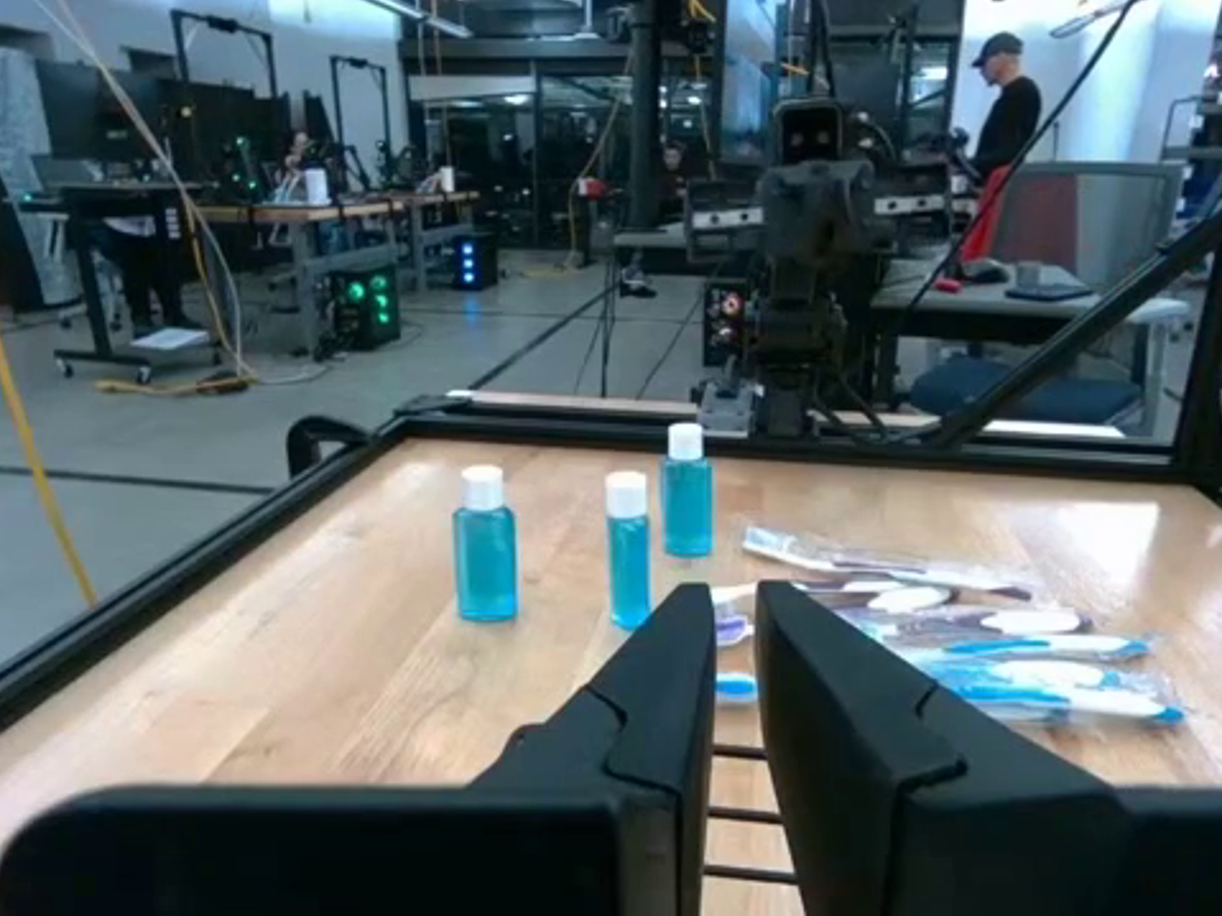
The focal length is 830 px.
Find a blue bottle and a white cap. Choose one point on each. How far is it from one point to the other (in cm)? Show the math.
Blue bottle: at (483, 521), depth: about 46.3 cm
White cap: at (626, 483), depth: about 45.3 cm
Offset in the image plane: about 8.3 cm
Depth offset = 46.3 - 45.3 = 1.0 cm
Total distance = sqrt(offset in the image plane^2 + depth offset^2) = sqrt(8.3^2 + 1.0^2) = 8.4 cm
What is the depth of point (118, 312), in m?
4.894
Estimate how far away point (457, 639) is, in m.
0.467
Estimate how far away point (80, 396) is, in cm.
406.6
